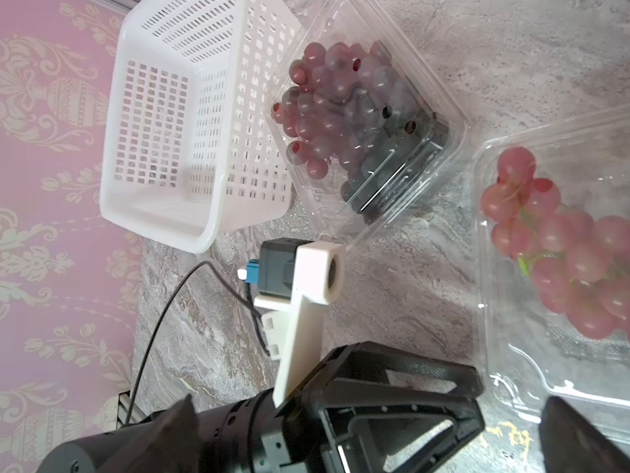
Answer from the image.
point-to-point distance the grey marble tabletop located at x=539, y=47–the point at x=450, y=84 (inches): 2.5
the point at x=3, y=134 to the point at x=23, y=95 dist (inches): 2.8
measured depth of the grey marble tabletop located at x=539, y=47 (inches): 8.2
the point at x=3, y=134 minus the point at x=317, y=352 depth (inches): 16.2
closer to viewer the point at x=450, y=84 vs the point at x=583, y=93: point at x=583, y=93
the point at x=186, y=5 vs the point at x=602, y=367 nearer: point at x=602, y=367
